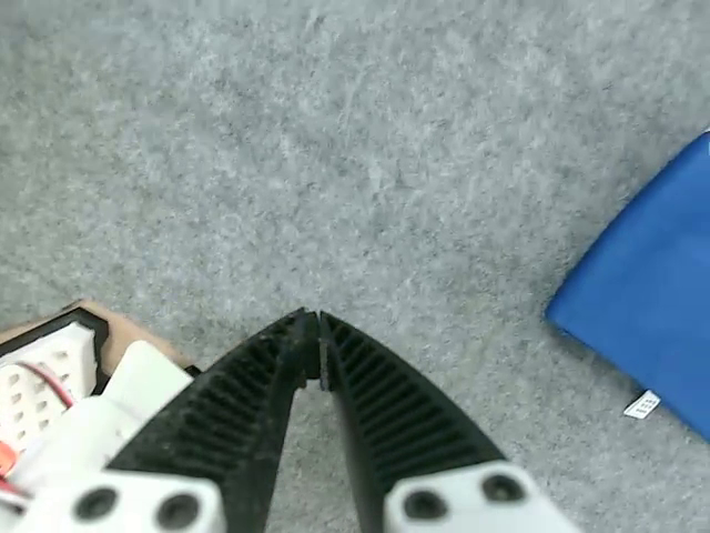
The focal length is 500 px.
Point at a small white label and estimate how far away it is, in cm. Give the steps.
Pixel: (640, 404)
Edges: (630, 417), (656, 394)
Size in the image = √((656 − 630)² + (417 − 394)²) = 35 px
Physical size ≈ 1.8 cm
Depth = focal length × physical size ÷ size in the image = 500 × 1.8 ÷ 35 = 25.7 cm
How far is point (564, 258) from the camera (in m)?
0.237
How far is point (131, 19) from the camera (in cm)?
18.6
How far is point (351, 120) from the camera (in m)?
0.207
